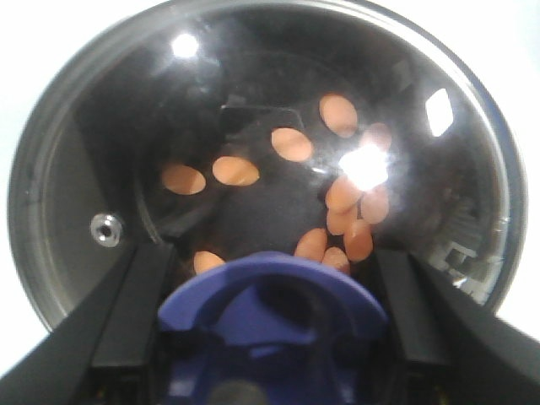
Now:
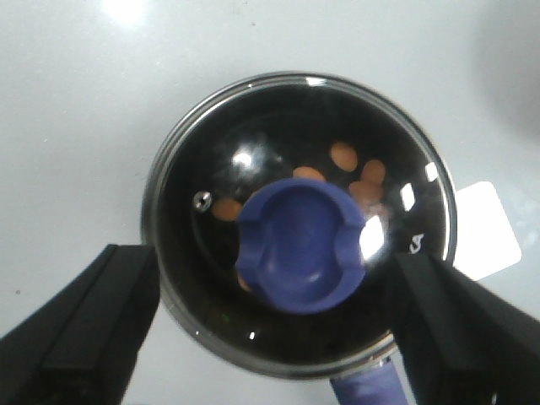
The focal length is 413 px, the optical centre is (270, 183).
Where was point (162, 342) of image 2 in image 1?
hidden
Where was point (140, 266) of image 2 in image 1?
on the gripper
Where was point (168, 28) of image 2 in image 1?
out of view
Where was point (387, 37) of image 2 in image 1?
out of view
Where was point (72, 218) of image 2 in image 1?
out of view
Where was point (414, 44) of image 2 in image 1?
out of view
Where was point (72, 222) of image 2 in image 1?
out of view
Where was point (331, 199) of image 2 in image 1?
moved
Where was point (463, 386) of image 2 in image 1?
on the gripper
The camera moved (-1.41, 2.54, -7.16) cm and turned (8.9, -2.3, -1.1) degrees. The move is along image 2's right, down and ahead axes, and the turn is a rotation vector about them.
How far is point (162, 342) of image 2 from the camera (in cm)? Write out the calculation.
In image 1: hidden, so can't triangulate
Estimated depth ≈ 32.6 cm
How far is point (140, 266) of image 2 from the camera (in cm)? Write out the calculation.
In image 1: it moves with the camera, so can't triangulate
Estimated depth ≈ 9.5 cm
